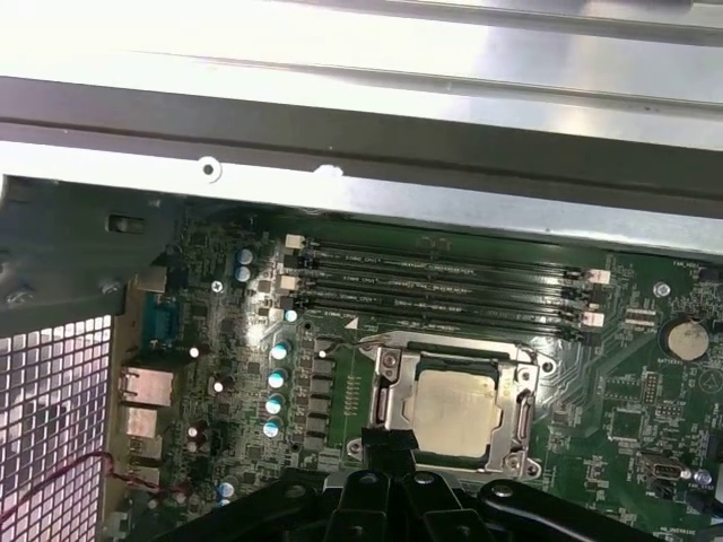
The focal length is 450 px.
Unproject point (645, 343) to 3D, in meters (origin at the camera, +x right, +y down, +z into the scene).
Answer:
(0.149, 0.035, 0.232)

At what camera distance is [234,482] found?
244mm

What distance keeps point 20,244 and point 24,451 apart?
0.091 meters

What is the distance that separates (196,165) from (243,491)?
0.215m

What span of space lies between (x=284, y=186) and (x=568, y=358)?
0.203m

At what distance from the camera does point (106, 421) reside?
0.684ft

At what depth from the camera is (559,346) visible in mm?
234

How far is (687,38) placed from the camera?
240mm

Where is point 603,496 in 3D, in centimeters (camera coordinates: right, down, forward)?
(13.0, 11.8, 23.7)

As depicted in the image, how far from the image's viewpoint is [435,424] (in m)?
0.231

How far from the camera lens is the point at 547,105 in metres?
0.246

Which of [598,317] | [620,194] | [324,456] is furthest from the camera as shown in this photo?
[324,456]

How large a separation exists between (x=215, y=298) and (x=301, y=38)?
0.152m

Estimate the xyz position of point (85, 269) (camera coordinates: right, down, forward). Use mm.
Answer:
(-93, -2, 149)

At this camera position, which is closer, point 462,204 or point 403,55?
point 462,204

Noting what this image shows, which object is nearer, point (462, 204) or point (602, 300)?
point (462, 204)

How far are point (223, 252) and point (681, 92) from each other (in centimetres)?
26.4

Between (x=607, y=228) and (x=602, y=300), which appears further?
(x=602, y=300)

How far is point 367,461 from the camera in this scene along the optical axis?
13.6 centimetres

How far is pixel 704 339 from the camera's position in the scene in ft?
0.737

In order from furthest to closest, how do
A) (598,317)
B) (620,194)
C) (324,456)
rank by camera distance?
(324,456)
(598,317)
(620,194)

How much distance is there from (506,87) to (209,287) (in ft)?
0.646

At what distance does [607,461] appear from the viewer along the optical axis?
0.775 feet
